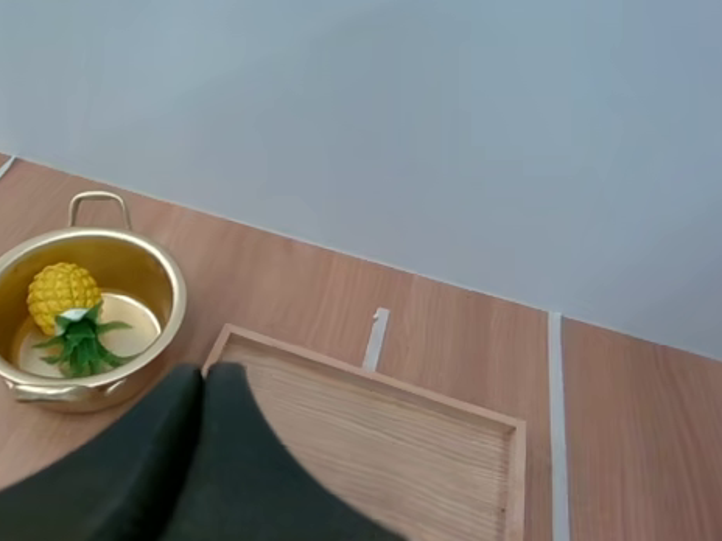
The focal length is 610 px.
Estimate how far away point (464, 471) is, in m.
0.462
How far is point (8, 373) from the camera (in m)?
0.416
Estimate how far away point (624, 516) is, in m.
0.455
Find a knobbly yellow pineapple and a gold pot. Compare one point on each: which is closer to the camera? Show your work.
Knobbly yellow pineapple: pixel (63, 286), depth ≈ 49.3 cm
Gold pot: pixel (142, 283), depth ≈ 54.4 cm
Comparison: 49.3 < 54.4
Closer to the camera: knobbly yellow pineapple
